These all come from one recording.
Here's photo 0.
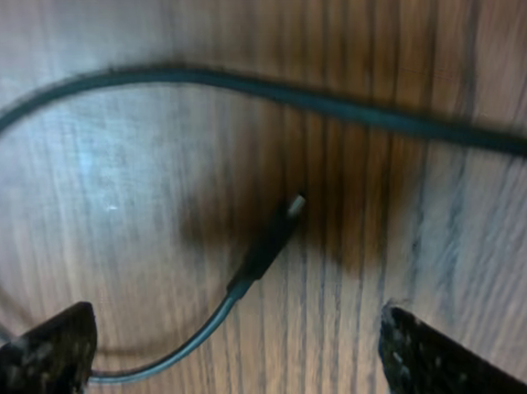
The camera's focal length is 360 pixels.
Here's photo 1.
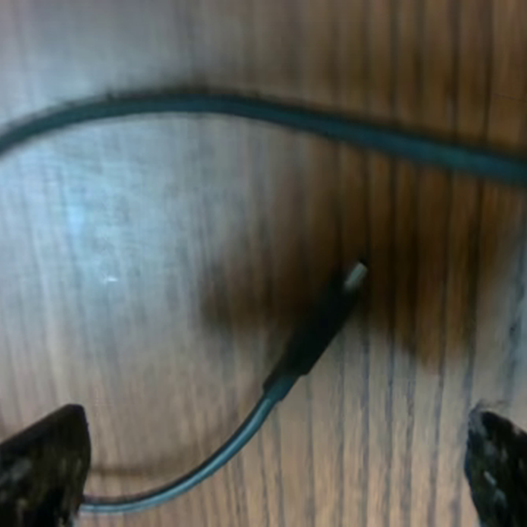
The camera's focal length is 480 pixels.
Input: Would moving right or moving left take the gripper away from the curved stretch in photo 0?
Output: Left.
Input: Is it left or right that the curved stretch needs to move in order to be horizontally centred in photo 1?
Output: Left.
